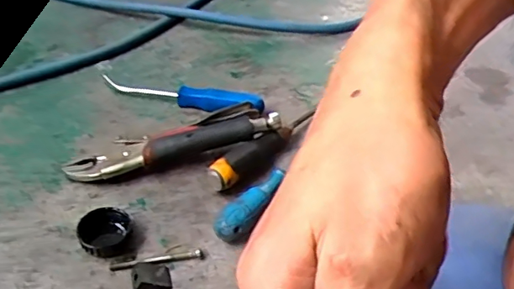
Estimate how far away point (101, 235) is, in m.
0.456
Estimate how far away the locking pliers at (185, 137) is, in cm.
55.4
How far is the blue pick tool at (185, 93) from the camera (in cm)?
62.9
